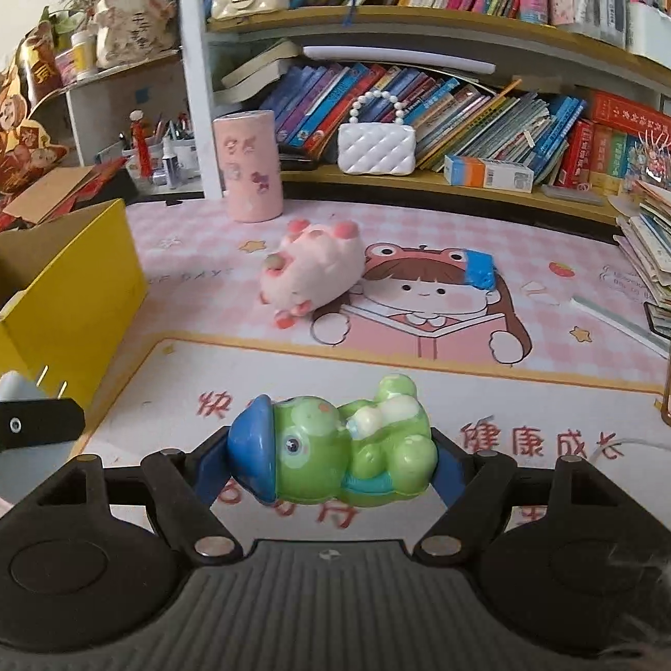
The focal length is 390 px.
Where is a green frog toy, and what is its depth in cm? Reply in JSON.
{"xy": [302, 448], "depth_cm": 11.3}
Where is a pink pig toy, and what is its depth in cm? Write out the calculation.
Pixel: (316, 264)
Opposite edges: (260, 292), (359, 231)
Size in the image = sqrt((359 - 260)**2 + (292 - 231)**2) = 116 px
Physical size ~ 10.7 cm
Depth = focal length * physical size / size in the image = 390 * 10.7 / 116 = 36.0 cm
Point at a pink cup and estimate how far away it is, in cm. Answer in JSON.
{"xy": [244, 136], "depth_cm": 47.4}
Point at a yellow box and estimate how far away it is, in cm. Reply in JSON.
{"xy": [76, 269], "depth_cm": 27.4}
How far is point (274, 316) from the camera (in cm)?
37.5
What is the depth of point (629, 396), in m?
0.268
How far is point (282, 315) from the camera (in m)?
0.375
